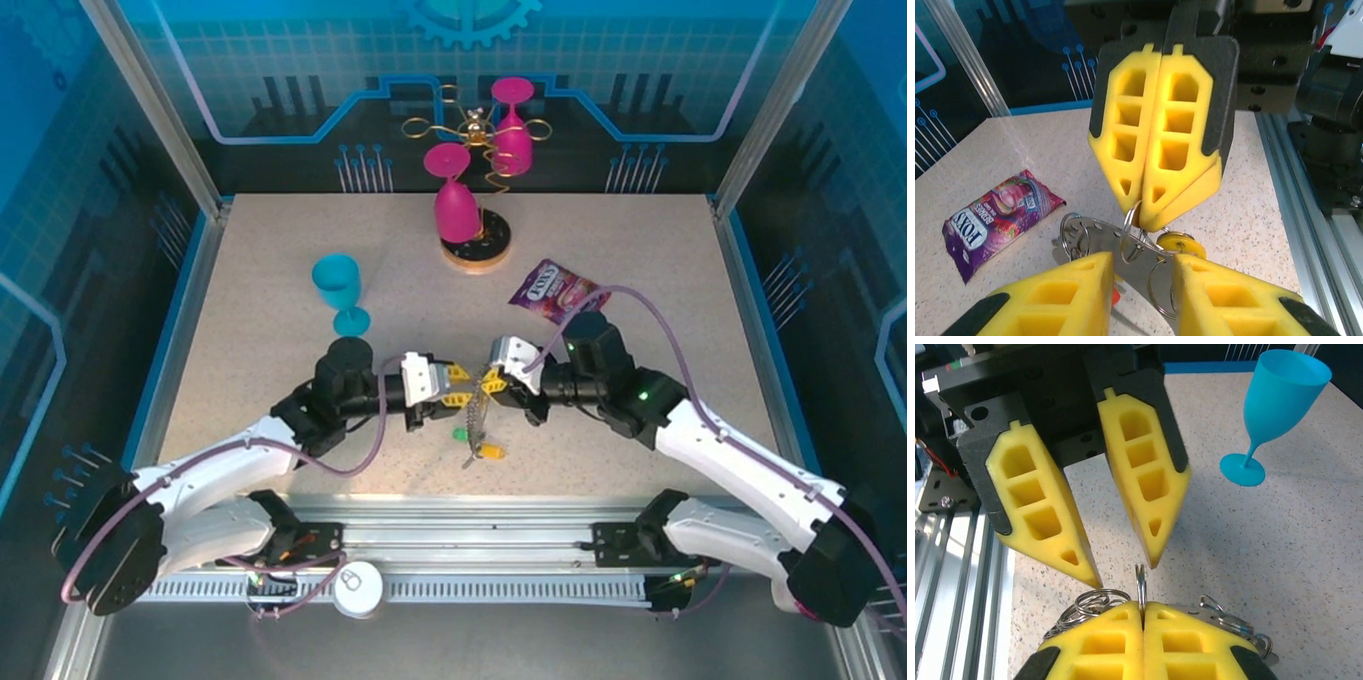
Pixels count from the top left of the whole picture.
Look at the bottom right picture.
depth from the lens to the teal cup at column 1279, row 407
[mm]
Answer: Approximately 314 millimetres.
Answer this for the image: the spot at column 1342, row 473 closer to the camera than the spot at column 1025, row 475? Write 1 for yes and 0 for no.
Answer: 0
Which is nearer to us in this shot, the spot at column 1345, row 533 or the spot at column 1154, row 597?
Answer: The spot at column 1154, row 597.
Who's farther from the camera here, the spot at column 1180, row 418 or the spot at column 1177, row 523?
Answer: The spot at column 1180, row 418.
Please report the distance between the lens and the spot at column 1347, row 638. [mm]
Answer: Approximately 296 millimetres.
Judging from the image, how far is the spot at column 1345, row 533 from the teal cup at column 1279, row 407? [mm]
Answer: Approximately 210 millimetres.
